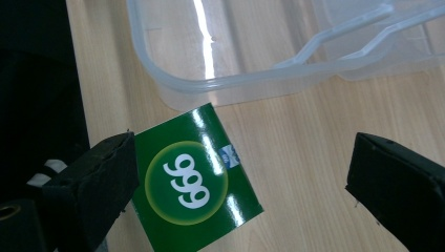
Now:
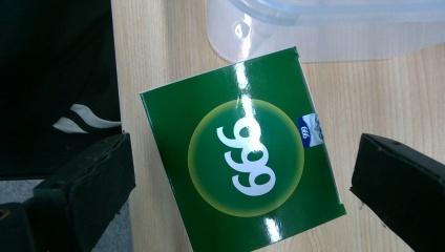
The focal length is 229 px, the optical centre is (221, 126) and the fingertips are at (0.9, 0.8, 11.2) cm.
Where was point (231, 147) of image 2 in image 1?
[175, 176]
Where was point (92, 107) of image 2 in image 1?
[66, 160]
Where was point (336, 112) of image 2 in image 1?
[266, 137]
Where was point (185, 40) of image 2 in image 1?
[141, 98]
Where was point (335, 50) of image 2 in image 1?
[257, 93]
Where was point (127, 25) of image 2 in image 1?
[93, 93]
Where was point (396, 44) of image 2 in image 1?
[302, 83]
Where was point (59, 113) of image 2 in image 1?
[33, 170]
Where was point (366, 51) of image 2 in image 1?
[281, 90]
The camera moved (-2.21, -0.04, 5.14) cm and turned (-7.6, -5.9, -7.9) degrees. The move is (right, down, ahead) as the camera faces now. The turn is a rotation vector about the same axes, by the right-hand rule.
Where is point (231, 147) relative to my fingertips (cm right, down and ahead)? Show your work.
In image 1: (175, 176)
Lens distortion: small
Corrected for the turn = (175, 176) rotated by (7.6, 5.9, 7.9) degrees = (196, 139)
Parallax in x = 196 - 231 = -35 px
Pixels from centre = 196 - 221 = -25 px
Depth = (focal length · move right - pixels from centre · move ahead) / parallax = (229 · (-2.21) - (-25) · 5.14) / (-35) = (-506.09 - (-128.5)) / (-35) = -377.59 / (-35) = 10.8 cm
Right of the camera = (x - centre x) · depth / focal length = (231 - 221) · 10.8 / 229 = 0.5 cm
Down from the camera = (y - centre y) · depth / focal length = (147 - 126) · 10.8 / 229 = 1.0 cm
Offset = (right, down, depth) - fingertips = (0.5, 1.0, 10.8) - (0.9, 0.8, 11.2) = (-0.4, 0.2, -0.4) cm
Between the fingers? yes
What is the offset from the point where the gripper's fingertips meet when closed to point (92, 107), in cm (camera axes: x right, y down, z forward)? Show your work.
In image 1: (66, 160)
Lens distortion: small
Corrected for the turn = (66, 160) rotated by (7.6, 5.9, 7.9) degrees = (98, 110)
Parallax in x = 98 - 92 = 6 px, too small to triangulate
Depth ≈ 26.8 cm
Right of the camera = (x - centre x) · depth / focal length = (92 - 221) · 26.8 / 229 = -15.1 cm
Down from the camera = (y - centre y) · depth / focal length = (107 - 126) · 26.8 / 229 = -2.2 cm
Offset = (right, down, depth) - fingertips = (-15.1, -2.2, 26.8) - (0.9, 0.8, 11.2) = (-16.0, -3.0, 15.6) cm
Between the fingers? no
